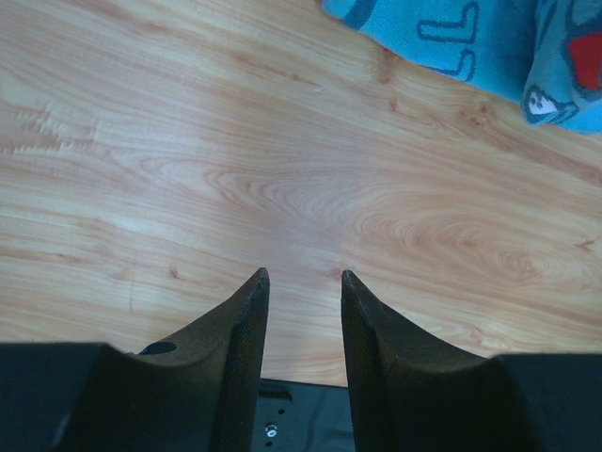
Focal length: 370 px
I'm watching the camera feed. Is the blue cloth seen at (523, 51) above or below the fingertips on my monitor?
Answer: Above
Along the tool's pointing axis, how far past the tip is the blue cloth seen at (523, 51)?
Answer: 0.191 meters
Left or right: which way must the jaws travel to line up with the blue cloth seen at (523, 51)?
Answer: Right
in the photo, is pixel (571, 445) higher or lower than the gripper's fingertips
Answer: Lower
